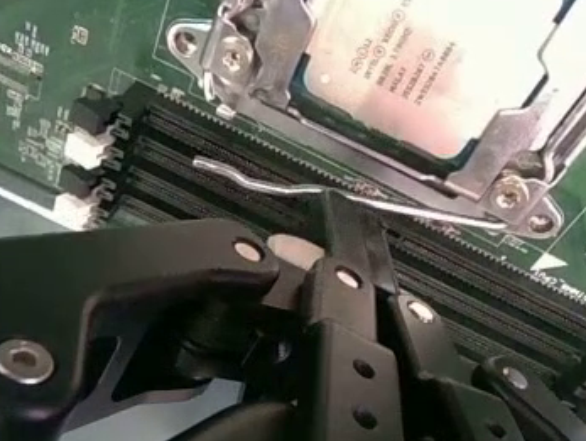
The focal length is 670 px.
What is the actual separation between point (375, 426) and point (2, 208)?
0.145 m

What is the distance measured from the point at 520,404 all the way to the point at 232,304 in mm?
51

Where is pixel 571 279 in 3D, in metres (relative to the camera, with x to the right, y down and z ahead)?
(0.072, 0.015, 0.170)

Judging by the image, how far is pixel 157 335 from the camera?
0.339 feet

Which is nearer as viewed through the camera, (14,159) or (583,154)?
(583,154)

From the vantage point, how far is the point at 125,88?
0.171 m

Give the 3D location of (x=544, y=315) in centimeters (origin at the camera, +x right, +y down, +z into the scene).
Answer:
(6.7, 2.5, 17.5)

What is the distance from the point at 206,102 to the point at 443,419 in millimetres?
101

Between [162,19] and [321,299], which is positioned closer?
[321,299]

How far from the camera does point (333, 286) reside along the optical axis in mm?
115

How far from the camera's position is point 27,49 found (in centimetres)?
17.2

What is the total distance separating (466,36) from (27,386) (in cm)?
10.5

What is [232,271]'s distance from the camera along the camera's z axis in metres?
0.106

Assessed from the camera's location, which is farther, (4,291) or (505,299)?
(505,299)

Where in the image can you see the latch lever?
(267,183)

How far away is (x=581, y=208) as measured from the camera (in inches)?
6.22

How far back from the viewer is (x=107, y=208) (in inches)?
7.13

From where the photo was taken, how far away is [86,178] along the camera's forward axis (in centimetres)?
16.9
